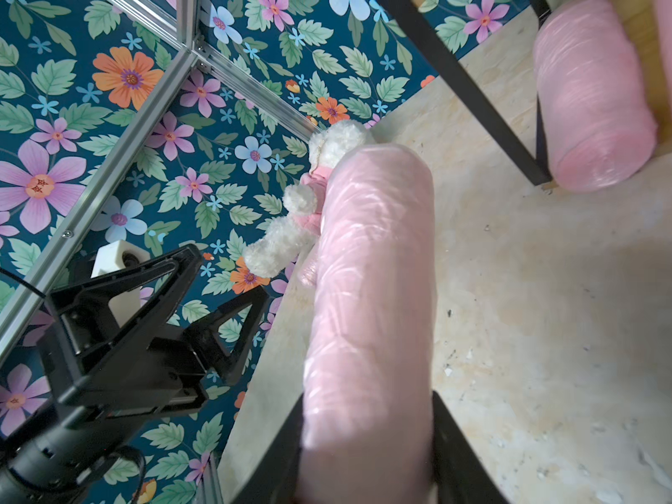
### From the spot at column 98, row 380, how far is the spot at column 479, row 342 in inches? Return JSON.
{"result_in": 9.2}

### Is distance camera to the spot at column 98, row 43 smaller than 60 inches? Return JSON.
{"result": true}

### quick check: the spot at column 479, row 342 or the spot at column 179, row 58 closer to cam? Return JSON.
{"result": "spot at column 479, row 342"}

### i need the depth for the spot at column 225, row 65
(in inches) Return JSON.
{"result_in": 25.8}

### What is the depth value of the spot at column 549, row 301 in inches? Return JSON.
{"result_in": 7.0}

### Guess how far the spot at column 98, row 380 is from the lens. (in inches) Return JSON.
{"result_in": 5.8}

### Quick one: depth of the spot at column 184, row 242 in inches? Return JSON.
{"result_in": 25.2}

